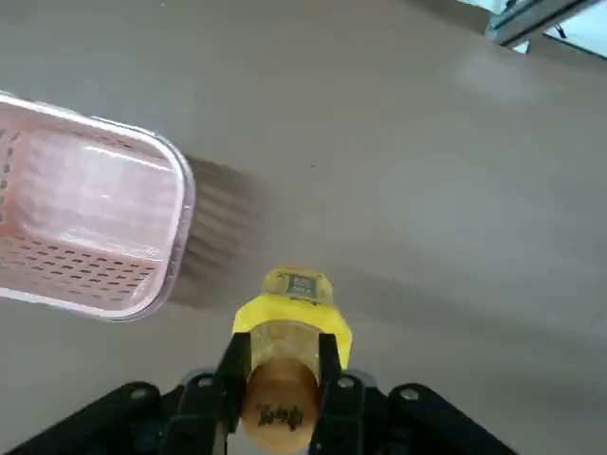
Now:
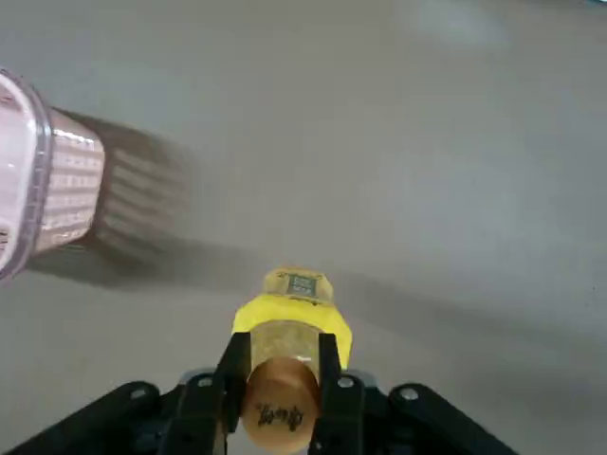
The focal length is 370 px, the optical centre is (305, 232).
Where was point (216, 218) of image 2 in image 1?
[286, 243]
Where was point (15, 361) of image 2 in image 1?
[102, 370]
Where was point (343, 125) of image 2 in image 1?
[399, 164]
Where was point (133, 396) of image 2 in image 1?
on the gripper
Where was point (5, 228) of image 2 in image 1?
[99, 253]
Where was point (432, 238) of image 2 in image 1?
[468, 261]
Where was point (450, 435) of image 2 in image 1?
on the gripper
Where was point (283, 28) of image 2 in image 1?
[350, 78]
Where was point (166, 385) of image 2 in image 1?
hidden
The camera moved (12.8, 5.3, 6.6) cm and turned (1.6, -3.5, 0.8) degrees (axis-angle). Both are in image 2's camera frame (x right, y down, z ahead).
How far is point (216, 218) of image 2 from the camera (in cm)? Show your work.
In image 1: (286, 243)
Lens distortion: small
Corrected for the turn = (286, 243) rotated by (-1.6, 3.5, -0.8) degrees = (309, 253)
Disparity in x = 309 − 216 = 93 px
Pixels from centre = 309 − 305 = 4 px
Depth = (focal length × move right − pixels from centre × move ahead) ÷ disparity = (370 × 12.8 − 4 × 6.6) ÷ 93 = (4736 − 26.4) ÷ 93 = 4709.6 ÷ 93 = 50.6 cm
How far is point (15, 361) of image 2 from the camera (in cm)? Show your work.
In image 1: (102, 370)
Lens distortion: small
Corrected for the turn = (102, 370) rotated by (-1.6, 3.5, -0.8) degrees = (130, 380)
Disparity in x = 130 − 15 = 115 px
Pixels from centre = 130 − 305 = -175 px
Depth = (focal length × move right − pixels from centre × move ahead) ÷ disparity = (370 × 12.8 − (-175) × 6.6) ÷ 115 = (4736 − (-1155)) ÷ 115 = 5891 ÷ 115 = 51.2 cm
